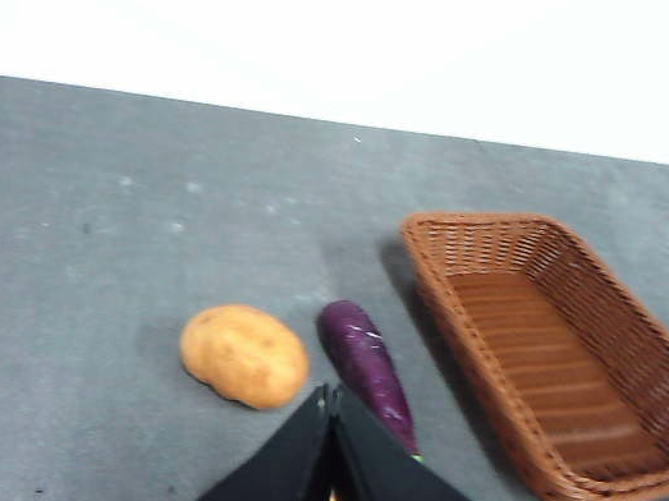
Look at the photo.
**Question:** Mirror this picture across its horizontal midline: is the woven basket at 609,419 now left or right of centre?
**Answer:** right

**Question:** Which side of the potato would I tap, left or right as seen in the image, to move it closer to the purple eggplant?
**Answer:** left

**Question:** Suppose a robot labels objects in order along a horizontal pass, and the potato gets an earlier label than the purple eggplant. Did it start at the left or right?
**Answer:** left

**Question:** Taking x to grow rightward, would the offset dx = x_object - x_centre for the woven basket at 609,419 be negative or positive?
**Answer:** positive

